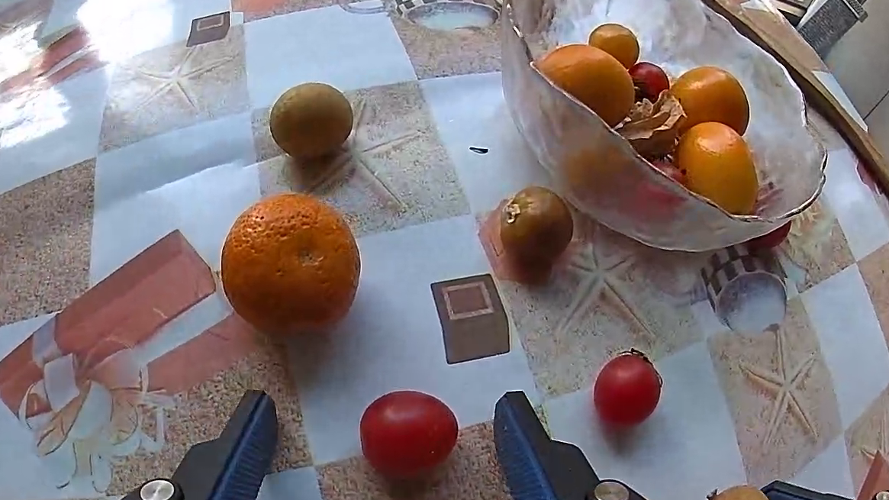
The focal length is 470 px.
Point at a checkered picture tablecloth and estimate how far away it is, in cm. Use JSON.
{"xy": [90, 231], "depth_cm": 14.6}
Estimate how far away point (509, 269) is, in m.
0.14
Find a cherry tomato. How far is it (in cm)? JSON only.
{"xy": [627, 388], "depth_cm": 11.2}
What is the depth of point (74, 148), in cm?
16.1
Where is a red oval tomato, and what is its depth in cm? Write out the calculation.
Pixel: (408, 433)
Opposite edges: (371, 467), (442, 401)
Apparent size = √((442 − 371)² + (467 − 401)²) = 97 px
True size ≈ 2.3 cm
Distance = focal length × true size ÷ apparent size = 470 × 2.3 ÷ 97 = 11.1 cm
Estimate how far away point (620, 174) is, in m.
0.11
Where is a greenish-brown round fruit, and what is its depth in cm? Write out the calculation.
Pixel: (311, 120)
Opposite edges: (269, 129), (353, 113)
Apparent size = √((353 − 269)² + (129 − 113)²) = 86 px
True size ≈ 2.8 cm
Distance = focal length × true size ÷ apparent size = 470 × 2.8 ÷ 86 = 15.3 cm
